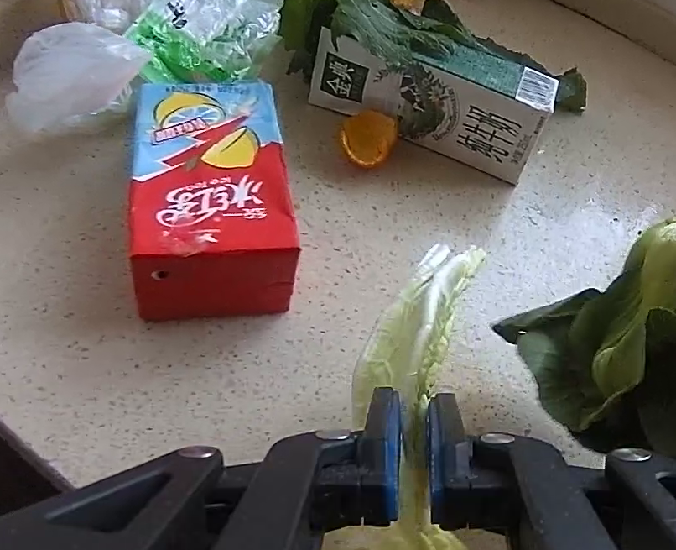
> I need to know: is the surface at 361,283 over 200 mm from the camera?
Yes
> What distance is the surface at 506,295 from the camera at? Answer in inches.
10.8 in
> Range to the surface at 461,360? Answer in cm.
24.9 cm
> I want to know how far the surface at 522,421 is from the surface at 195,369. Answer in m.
0.128 m
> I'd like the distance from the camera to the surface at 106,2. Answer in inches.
11.3 in
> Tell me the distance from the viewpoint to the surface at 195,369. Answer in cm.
22.8 cm
